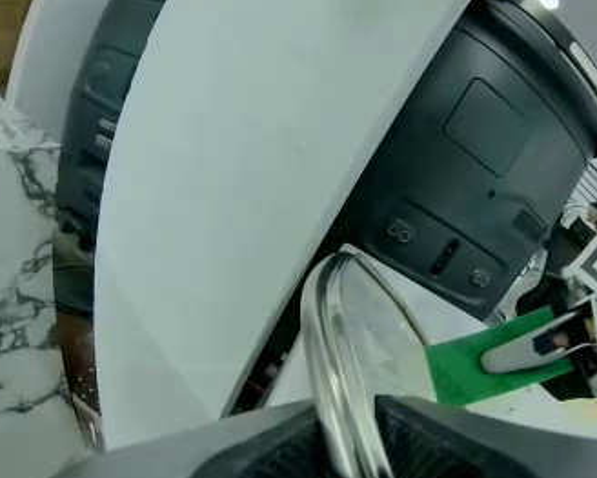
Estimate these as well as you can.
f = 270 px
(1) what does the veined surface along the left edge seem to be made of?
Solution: marble, or something made to look like it
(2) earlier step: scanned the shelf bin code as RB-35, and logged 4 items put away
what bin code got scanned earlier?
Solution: RB-35
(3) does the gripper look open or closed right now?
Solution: closed on something
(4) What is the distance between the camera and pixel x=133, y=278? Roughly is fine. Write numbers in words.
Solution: two hundred seventy-seven millimetres
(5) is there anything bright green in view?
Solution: yes, on the right side
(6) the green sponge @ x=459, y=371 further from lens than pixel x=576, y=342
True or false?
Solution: true
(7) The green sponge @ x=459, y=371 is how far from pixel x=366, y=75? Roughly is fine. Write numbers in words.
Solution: two hundred eighty millimetres
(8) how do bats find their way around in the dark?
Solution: many bats make high-pitched calls and listen for the echoes.
